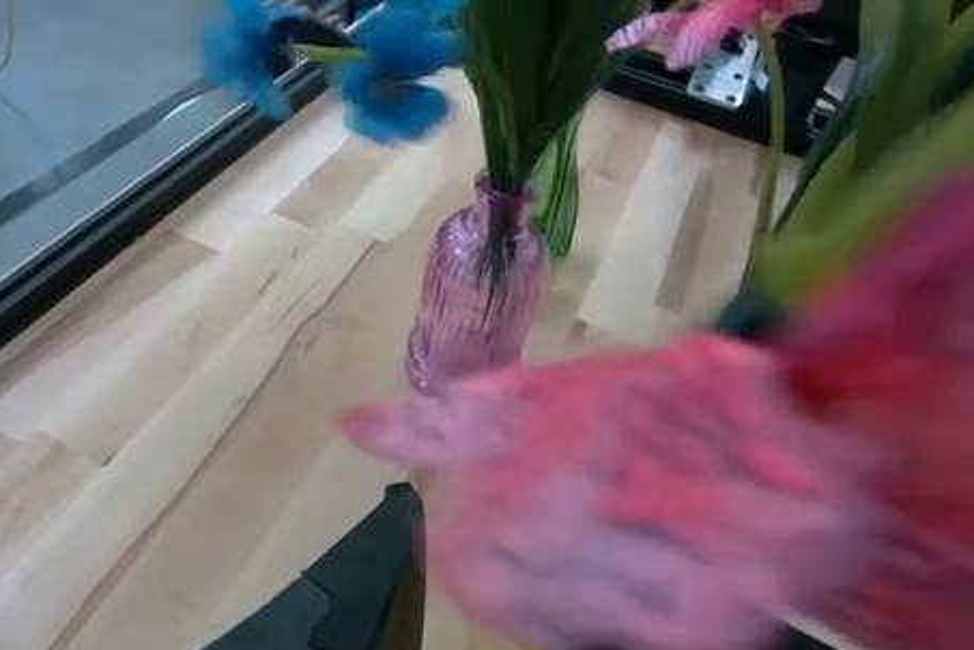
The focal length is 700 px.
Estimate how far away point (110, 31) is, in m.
2.327
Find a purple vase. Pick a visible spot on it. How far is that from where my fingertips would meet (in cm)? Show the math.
Where the fingertips would meet: at (481, 515), depth ≈ 11.0 cm
Purple vase: at (476, 313), depth ≈ 34.2 cm
Forward = object depth - fingertip depth = 34.2 - 11.0 = 23.2 cm
Right of the fingertips ≈ 1.9 cm
Down from the fingertips ≈ -5.9 cm
Total distance = √(forward² + right² + down²) = √(23.2² + 1.9² + (-5.9)²) = 24.0 cm
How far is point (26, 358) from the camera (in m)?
0.374
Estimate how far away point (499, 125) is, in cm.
28.0
